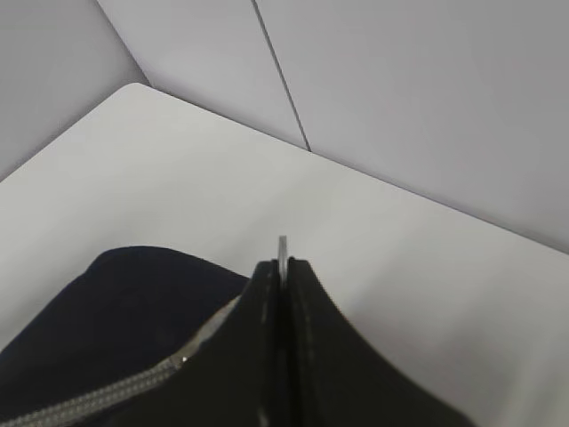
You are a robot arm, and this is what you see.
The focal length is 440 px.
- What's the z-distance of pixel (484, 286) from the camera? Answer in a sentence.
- It's 0.304 m away.
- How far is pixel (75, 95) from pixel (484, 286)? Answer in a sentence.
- It comes to 0.612 m.
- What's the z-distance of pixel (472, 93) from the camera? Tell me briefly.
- Around 0.258 m.
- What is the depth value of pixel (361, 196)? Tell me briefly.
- Looks like 0.391 m.
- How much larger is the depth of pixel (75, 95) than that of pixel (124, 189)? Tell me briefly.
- 0.137 m farther.
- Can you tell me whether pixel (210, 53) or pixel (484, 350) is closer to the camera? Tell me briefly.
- pixel (484, 350)
